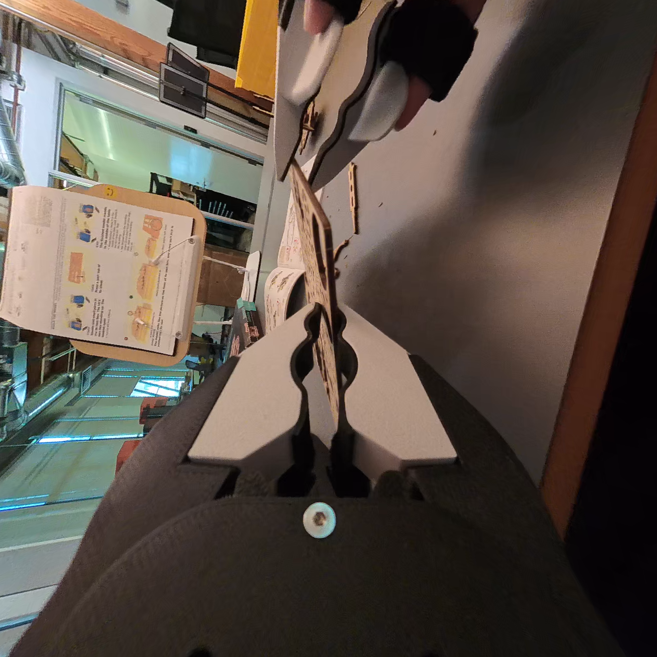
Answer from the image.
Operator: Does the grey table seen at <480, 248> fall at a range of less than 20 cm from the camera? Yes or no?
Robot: yes
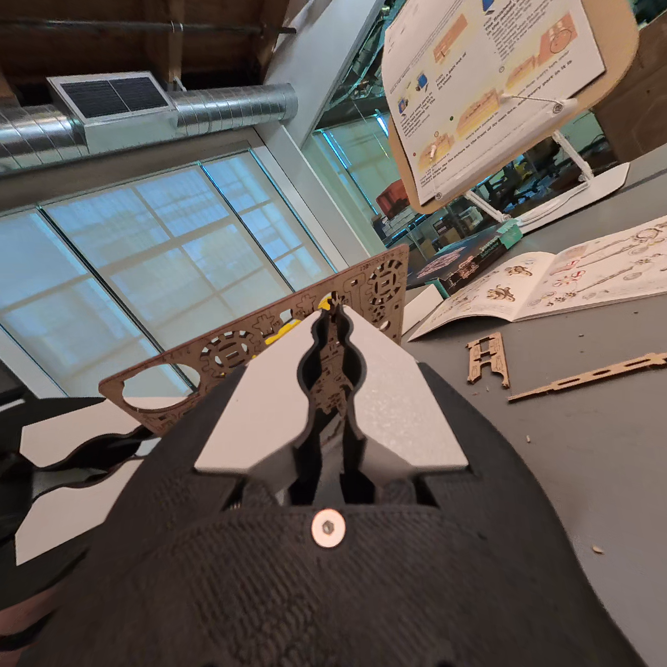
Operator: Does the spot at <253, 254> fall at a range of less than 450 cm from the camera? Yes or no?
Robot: yes
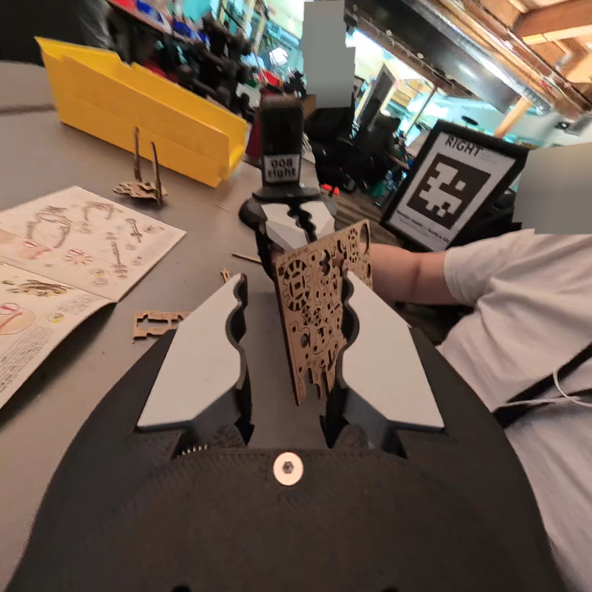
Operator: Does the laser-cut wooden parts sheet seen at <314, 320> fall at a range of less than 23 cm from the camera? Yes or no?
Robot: yes
